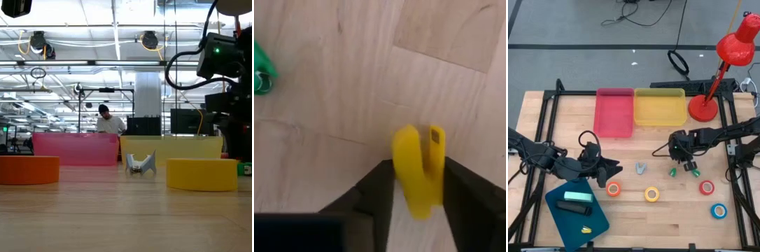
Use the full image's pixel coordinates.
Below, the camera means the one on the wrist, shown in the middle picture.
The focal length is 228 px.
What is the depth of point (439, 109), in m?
0.11
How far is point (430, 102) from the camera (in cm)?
10.7
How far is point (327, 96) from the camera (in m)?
0.10
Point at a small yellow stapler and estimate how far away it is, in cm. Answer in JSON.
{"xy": [417, 170], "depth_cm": 9.3}
